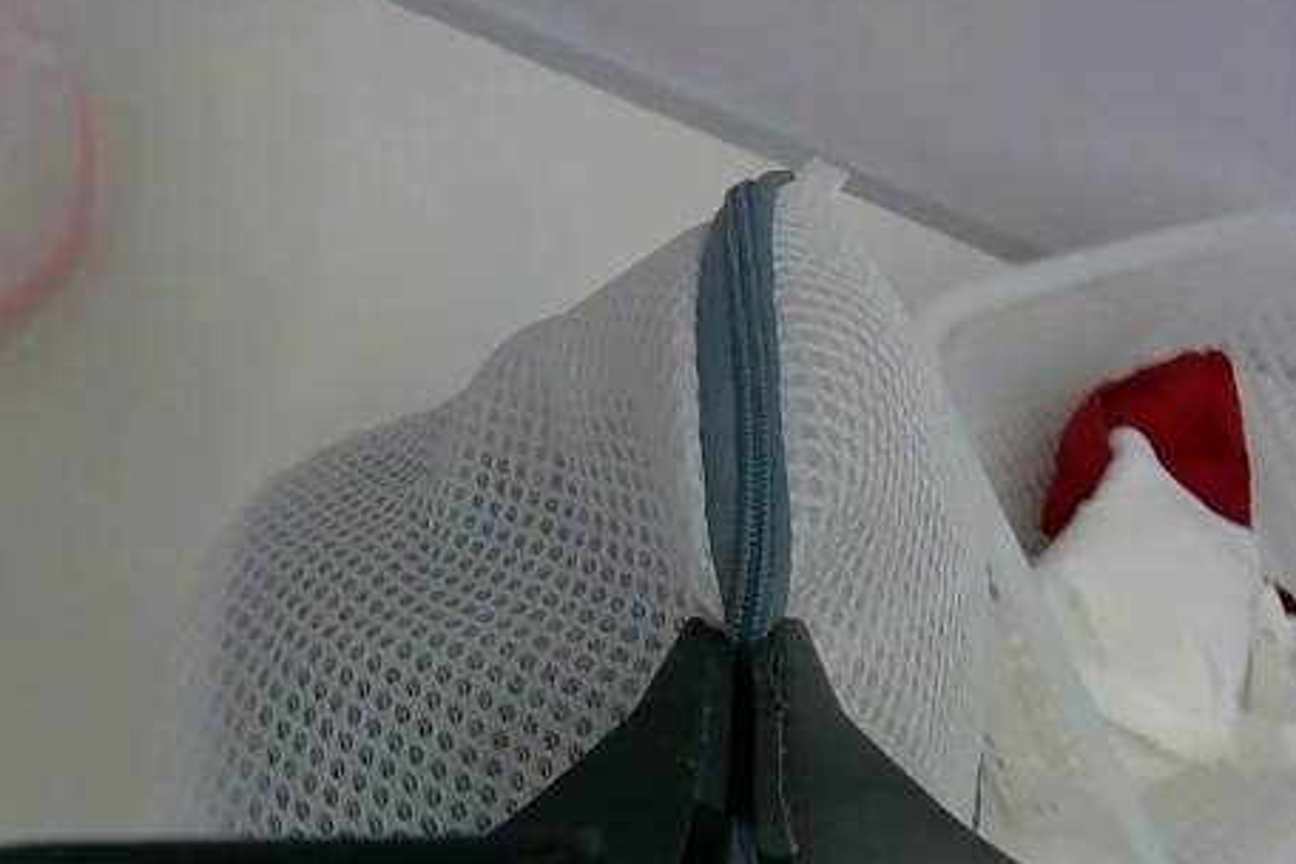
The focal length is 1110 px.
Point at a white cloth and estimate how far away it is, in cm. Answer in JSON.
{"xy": [1180, 632], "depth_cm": 49.4}
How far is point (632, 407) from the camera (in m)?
0.166
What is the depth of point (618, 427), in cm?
16.7
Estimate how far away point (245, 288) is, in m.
0.406
